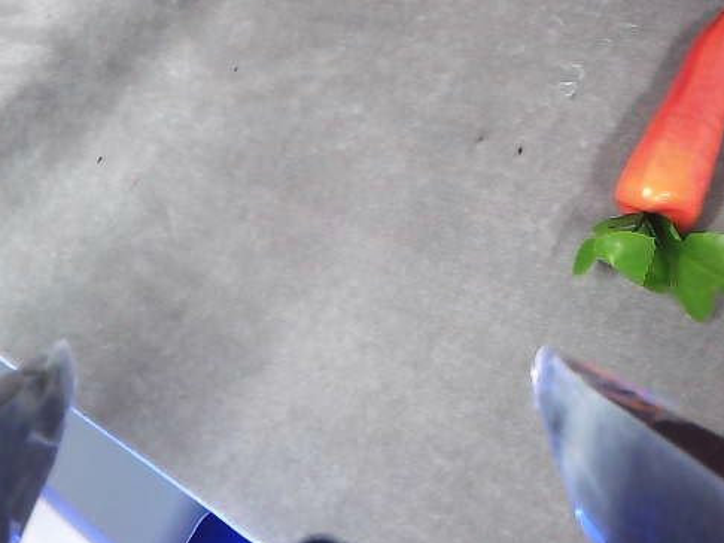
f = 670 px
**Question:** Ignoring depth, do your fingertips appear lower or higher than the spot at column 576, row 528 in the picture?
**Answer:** higher

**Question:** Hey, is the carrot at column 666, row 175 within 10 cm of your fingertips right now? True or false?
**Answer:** false

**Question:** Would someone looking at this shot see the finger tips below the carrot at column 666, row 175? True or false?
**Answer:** true

